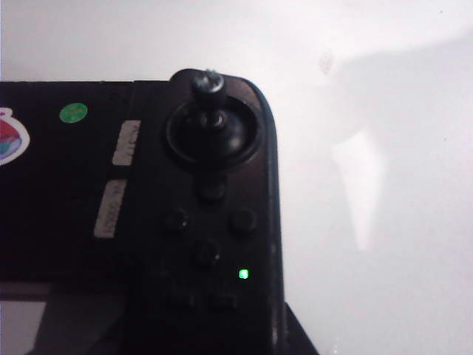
Operator: Locate the green light with one point. Not visible? Then just say "not visible".
Robot: (x=243, y=274)
